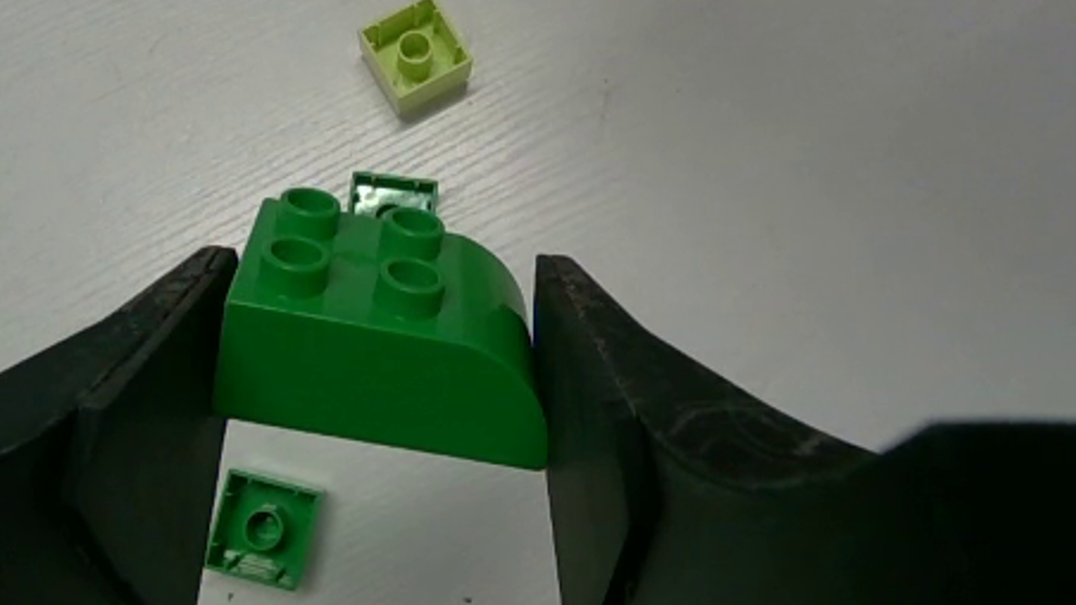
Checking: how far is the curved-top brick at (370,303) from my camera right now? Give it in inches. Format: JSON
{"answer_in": 5}
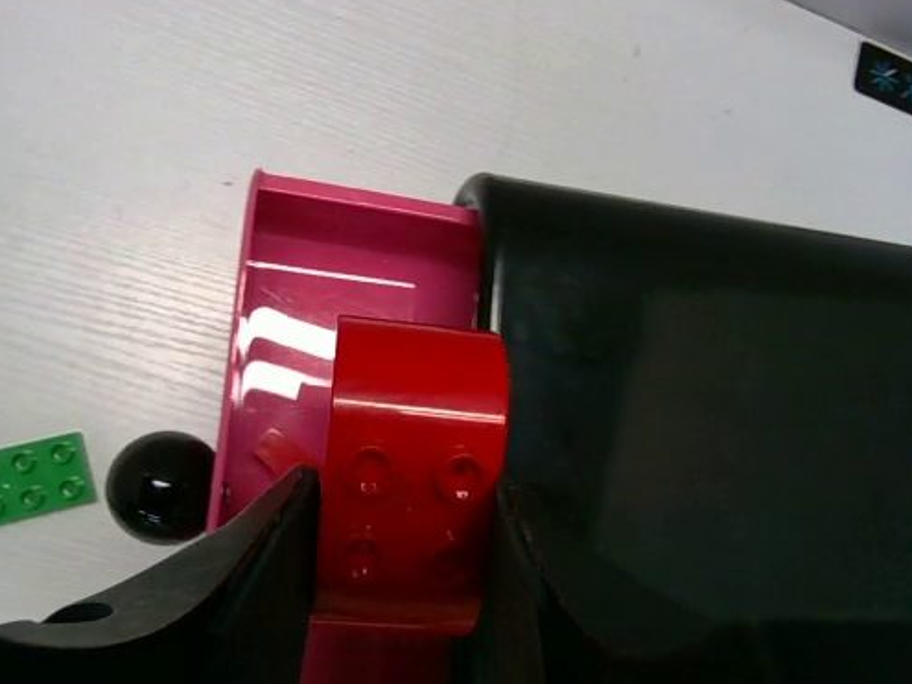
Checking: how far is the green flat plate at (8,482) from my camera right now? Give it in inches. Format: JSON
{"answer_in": 12}
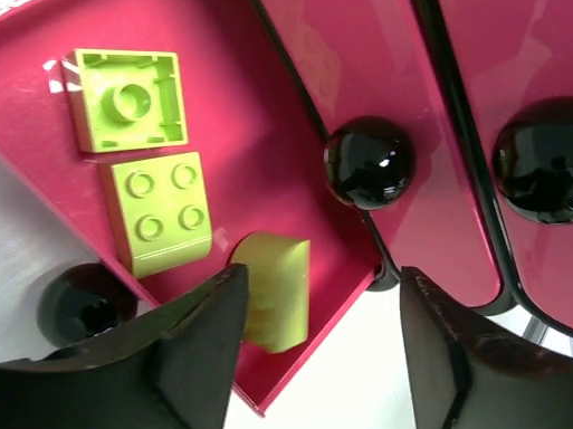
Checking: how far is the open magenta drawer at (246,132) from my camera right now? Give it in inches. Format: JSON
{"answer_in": 8}
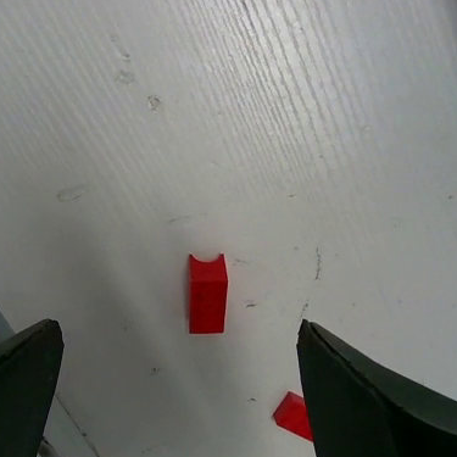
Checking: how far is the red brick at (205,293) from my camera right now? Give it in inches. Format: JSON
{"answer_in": 8}
